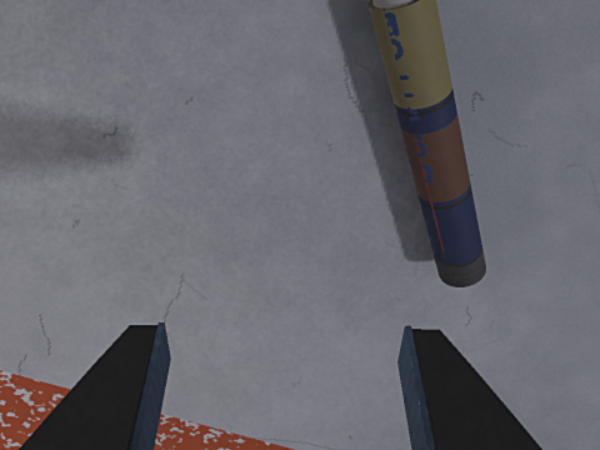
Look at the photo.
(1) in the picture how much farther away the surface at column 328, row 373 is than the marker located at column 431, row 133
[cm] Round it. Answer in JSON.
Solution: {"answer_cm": 7}
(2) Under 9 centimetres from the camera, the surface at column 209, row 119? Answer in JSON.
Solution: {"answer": false}
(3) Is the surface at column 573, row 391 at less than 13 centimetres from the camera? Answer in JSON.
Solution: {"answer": false}
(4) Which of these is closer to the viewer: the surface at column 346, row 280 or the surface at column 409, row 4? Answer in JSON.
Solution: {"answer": "surface at column 409, row 4"}
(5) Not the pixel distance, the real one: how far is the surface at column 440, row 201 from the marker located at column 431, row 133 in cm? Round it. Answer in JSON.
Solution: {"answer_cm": 2}
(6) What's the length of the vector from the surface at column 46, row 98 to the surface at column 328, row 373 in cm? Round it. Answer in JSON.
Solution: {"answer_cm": 13}
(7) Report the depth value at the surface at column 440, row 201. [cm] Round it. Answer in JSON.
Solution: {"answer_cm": 15}
